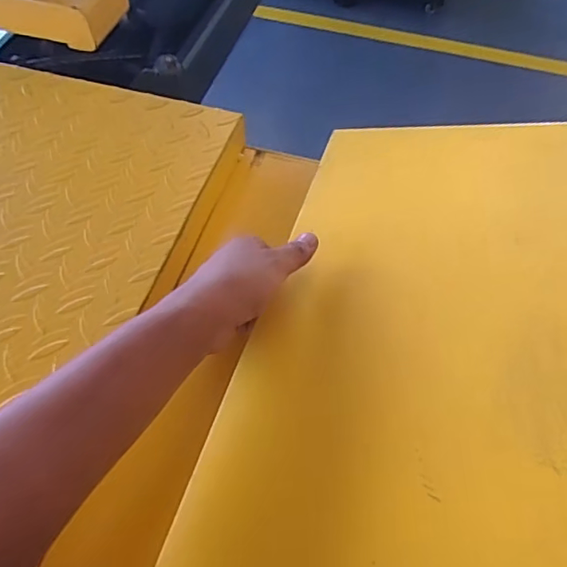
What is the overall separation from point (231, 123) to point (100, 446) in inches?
14.78

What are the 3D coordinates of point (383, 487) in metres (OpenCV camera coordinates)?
(0.063, 0.126, 0.334)

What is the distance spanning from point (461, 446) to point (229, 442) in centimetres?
15.4

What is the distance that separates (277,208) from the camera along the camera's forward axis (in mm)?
591

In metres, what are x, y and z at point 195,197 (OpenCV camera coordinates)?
(-0.084, -0.085, 0.525)

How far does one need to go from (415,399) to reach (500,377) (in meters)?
0.059

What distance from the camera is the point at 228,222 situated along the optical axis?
0.570 meters

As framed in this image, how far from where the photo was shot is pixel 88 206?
516 mm

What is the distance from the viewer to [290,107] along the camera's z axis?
2.106 metres

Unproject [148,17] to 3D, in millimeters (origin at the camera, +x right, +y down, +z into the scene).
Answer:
(-188, -377, 756)

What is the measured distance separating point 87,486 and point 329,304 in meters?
0.212

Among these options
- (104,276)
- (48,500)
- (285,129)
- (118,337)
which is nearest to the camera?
(48,500)

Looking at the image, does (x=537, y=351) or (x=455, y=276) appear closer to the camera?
(x=537, y=351)

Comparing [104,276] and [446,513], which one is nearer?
[446,513]

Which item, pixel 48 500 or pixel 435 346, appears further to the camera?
pixel 435 346

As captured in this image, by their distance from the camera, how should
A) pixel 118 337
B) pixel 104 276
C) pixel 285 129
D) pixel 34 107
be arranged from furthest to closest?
pixel 285 129 → pixel 34 107 → pixel 104 276 → pixel 118 337

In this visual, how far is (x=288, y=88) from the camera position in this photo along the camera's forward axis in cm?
207.7

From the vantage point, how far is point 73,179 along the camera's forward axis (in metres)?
0.534

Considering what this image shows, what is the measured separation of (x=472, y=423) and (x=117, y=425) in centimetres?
22.3

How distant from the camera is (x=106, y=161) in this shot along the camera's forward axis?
0.546 m

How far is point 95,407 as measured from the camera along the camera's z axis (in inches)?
12.61

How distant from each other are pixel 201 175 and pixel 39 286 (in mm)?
182

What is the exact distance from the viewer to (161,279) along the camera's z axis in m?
0.480
